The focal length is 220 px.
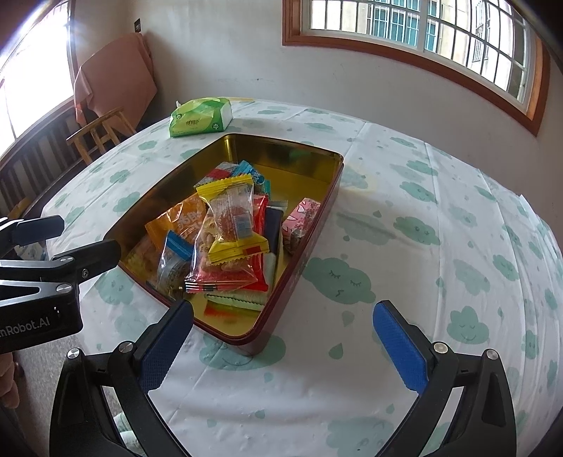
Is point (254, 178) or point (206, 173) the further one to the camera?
point (206, 173)

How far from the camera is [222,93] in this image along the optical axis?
1333 millimetres

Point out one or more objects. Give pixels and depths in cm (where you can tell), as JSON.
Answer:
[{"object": "cloth-draped chair", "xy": [116, 81]}, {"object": "green tissue pack", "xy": [201, 118], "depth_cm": 38.6}]

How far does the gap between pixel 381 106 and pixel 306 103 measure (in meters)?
0.449

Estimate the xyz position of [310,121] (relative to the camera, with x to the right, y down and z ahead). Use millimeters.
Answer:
(66, -273, 453)

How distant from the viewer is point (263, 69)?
107.0 cm

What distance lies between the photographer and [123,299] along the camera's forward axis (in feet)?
0.561

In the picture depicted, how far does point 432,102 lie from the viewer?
0.726 m

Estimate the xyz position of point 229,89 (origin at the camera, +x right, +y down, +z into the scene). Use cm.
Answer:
(-38.4, -108.8, 128.5)

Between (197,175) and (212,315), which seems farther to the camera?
(197,175)

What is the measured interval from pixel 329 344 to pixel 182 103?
2172 millimetres

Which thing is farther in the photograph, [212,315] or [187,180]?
[187,180]

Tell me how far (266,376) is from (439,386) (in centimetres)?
12.7

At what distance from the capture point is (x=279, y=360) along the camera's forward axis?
0.147 meters

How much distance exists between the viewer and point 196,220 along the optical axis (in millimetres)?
182

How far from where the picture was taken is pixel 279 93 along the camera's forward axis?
3.774 ft

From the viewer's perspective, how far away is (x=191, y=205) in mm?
189

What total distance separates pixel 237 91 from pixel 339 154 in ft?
4.764
